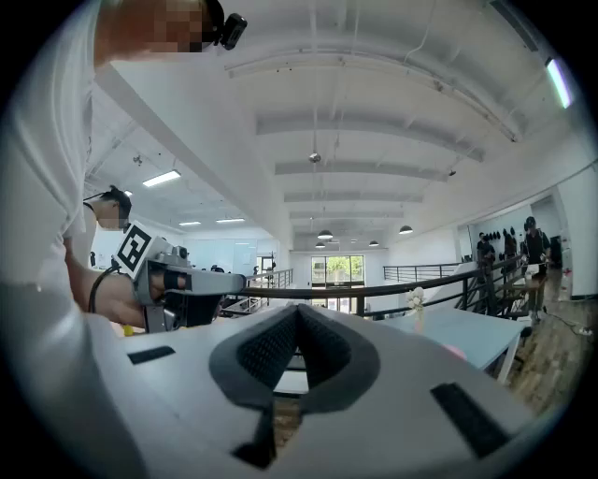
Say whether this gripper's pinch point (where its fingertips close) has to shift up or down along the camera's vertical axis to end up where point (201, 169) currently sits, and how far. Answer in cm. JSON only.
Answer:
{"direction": "up", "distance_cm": 74.1}

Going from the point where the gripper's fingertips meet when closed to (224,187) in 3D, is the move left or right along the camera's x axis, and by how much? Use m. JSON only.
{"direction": "left", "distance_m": 0.938}

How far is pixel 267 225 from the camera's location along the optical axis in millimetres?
3531

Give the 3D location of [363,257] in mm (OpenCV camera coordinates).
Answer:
(3084, 1068, 6228)

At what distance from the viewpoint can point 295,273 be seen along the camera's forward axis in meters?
6.16

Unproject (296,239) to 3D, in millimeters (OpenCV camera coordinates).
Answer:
(-76, 229, 6518)

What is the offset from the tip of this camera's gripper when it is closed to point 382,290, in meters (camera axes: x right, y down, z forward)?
(0.728, 0.422, 0.949)

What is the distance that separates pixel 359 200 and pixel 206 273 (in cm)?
524.3

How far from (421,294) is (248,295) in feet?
4.25

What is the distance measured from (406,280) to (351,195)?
4.46 meters

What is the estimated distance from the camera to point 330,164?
339.9 centimetres

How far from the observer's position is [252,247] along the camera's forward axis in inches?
205.23

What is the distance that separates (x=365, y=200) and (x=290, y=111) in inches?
150.49

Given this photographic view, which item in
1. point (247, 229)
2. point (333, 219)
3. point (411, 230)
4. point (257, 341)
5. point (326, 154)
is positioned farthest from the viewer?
point (333, 219)

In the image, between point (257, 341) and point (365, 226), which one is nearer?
point (257, 341)

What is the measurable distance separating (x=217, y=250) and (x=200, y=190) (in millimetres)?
2415

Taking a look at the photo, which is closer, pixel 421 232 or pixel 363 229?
pixel 421 232

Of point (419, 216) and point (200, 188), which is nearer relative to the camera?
point (200, 188)

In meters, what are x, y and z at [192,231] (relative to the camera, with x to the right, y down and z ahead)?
(-4.449, -0.146, 5.150)

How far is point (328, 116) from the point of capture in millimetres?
2026

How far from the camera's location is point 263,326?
0.247ft

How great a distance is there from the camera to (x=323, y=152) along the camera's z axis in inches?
118.15

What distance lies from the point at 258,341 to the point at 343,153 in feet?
12.37

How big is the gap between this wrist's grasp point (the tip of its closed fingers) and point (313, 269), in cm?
633.5

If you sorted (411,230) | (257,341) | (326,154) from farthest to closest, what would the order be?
(411,230), (326,154), (257,341)

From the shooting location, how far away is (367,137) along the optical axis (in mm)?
2435

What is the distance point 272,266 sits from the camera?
5.15 metres
